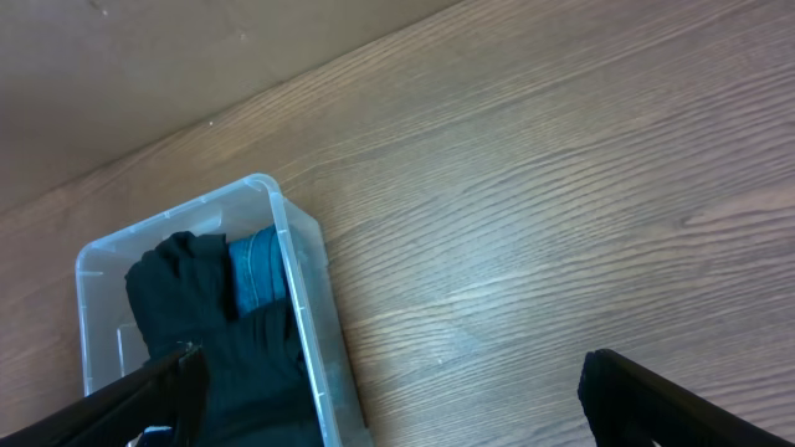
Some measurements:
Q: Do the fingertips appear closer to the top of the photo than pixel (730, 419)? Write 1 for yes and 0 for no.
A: 1.
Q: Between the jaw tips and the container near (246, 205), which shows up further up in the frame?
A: The container near (246, 205) is further up in the frame.
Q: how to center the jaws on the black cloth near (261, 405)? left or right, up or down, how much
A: 13.7 cm to the left and 27.0 cm down.
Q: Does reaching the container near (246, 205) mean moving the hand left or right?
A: Hmm, left.
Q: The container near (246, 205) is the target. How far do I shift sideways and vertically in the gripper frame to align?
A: The sideways and vertical offset from the gripper's axis to the container near (246, 205) is 17.2 cm to the left and 10.4 cm down.
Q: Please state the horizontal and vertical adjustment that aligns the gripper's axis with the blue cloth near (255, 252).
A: You'd move 16.5 cm to the left and 15.8 cm down.
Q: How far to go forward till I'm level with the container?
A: The container: 35.6 cm.
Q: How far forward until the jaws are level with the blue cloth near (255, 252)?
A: About 34.2 cm along the axis.
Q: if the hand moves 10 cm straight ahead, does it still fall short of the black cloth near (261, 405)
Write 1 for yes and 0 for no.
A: 1
